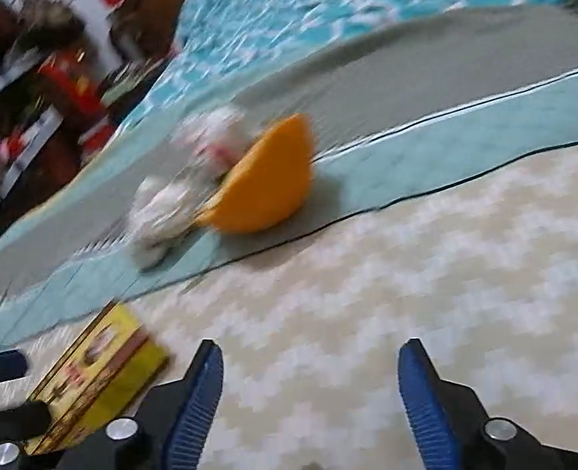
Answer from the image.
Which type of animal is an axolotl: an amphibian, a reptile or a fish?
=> An amphibian
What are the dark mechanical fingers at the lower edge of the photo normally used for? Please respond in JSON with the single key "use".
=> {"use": "grasping and holding objects"}
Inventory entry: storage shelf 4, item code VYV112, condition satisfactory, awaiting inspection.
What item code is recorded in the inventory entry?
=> VYV112
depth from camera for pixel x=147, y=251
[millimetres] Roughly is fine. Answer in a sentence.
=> The camera sees pixel x=147, y=251 at a depth of 287mm.
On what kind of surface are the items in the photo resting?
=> The items are resting on a patterned fabric with beige, teal and grey areas.
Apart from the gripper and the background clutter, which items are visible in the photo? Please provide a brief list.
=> Curved orange piece, crumpled white-and-red material, yellow-and-brown box
